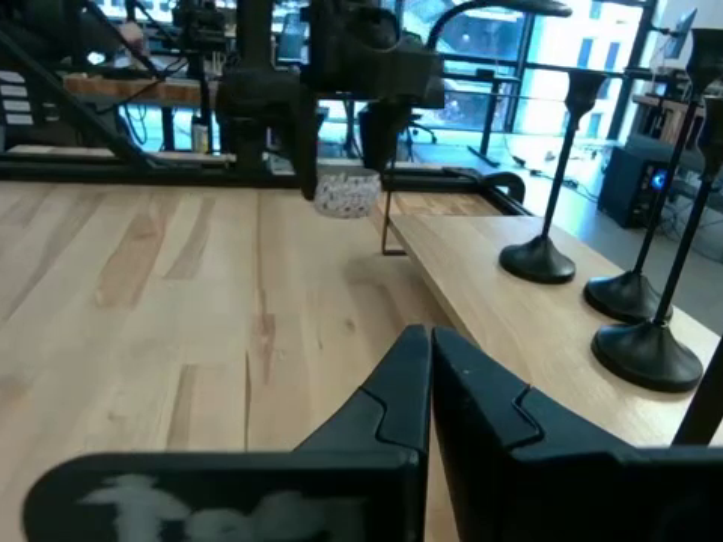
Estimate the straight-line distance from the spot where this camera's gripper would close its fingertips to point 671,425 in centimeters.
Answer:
22.9

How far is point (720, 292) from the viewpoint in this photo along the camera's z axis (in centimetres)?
246.3

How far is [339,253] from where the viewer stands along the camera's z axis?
0.55 metres

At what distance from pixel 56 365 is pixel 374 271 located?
0.28 metres

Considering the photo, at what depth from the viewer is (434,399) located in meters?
0.09

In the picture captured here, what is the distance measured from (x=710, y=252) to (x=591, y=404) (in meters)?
3.47

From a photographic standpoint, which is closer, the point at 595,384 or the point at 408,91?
the point at 595,384

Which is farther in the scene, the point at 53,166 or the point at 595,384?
the point at 53,166

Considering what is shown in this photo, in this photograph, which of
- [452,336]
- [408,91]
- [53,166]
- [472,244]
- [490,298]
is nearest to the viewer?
[452,336]

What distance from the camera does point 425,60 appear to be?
0.34 m

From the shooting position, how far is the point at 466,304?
0.37m

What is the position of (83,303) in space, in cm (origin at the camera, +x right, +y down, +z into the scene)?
(-22.8, 2.7, 41.8)

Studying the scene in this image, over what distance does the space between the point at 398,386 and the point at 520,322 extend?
0.29 m

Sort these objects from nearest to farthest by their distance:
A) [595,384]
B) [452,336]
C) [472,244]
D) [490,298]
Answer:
1. [452,336]
2. [595,384]
3. [490,298]
4. [472,244]

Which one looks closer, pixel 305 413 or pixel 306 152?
pixel 305 413

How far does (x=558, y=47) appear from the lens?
395.4cm

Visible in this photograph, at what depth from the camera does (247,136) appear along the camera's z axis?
0.71m

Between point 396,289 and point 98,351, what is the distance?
255mm

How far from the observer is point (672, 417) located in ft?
0.88

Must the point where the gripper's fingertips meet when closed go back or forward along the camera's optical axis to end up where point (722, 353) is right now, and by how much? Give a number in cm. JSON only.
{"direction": "forward", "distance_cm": 3.6}

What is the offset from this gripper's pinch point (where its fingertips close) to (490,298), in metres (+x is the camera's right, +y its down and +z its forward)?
(0.083, 0.003, 0.270)

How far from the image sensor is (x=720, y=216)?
3249 millimetres

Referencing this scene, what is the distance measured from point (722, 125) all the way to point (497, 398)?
26.2cm

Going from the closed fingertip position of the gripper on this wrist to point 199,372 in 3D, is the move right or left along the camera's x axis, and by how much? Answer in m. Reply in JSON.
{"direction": "left", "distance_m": 0.130}

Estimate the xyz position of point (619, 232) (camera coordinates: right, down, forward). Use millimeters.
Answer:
(1749, -260, 3192)

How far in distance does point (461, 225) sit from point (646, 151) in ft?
11.22

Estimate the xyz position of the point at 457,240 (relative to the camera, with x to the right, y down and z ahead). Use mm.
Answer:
(95, -31, 482)
